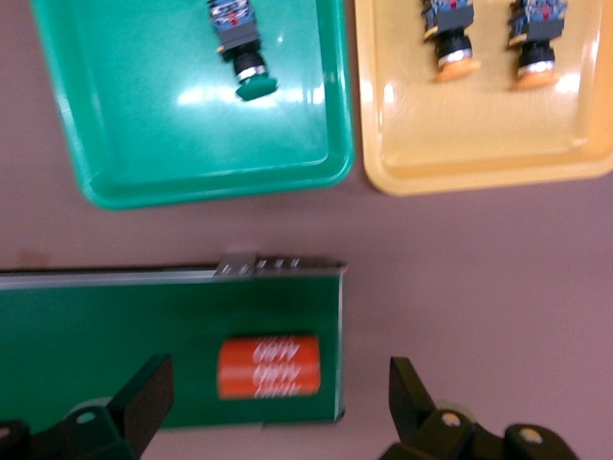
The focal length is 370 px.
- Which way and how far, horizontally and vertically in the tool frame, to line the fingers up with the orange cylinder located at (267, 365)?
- left 0.023 m and down 0.071 m
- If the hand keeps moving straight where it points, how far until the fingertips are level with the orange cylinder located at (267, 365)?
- 0.143 m
